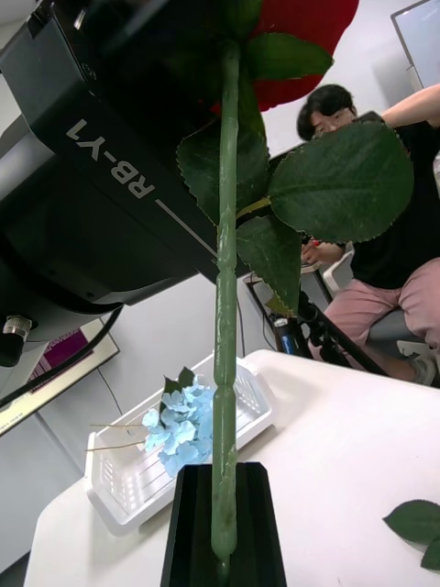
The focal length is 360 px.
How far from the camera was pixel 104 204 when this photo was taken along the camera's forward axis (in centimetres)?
12.1

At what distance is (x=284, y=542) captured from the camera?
17.98 inches

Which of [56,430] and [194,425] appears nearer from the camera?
[194,425]

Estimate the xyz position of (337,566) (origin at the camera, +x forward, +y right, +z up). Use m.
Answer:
(0.394, 0.136, -0.301)

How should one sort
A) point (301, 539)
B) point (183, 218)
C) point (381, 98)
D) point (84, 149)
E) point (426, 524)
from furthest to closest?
point (381, 98) → point (301, 539) → point (426, 524) → point (183, 218) → point (84, 149)

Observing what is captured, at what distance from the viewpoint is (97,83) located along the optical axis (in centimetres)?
9.6

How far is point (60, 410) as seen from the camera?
2.111 meters

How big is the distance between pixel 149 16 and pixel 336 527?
1.717ft

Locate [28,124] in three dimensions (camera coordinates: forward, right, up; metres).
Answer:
(0.096, -0.050, 0.046)

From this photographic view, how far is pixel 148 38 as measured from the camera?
4.05 inches

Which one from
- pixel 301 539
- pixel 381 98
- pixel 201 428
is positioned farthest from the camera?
pixel 381 98

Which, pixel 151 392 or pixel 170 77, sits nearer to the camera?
pixel 170 77

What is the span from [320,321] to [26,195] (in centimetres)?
100.3

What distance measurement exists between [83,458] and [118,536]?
5.873 ft

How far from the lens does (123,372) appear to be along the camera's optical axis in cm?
227.5

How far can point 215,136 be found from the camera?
0.392 feet

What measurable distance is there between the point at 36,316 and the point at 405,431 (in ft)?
1.773

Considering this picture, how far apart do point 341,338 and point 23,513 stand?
2.050m

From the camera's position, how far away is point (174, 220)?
128mm

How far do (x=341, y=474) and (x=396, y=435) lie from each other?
0.326 ft

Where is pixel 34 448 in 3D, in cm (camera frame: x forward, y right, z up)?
(205.2, -104.0, -88.7)

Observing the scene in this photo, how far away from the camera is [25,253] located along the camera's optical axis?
13.5 centimetres

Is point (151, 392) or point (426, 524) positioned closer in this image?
point (426, 524)
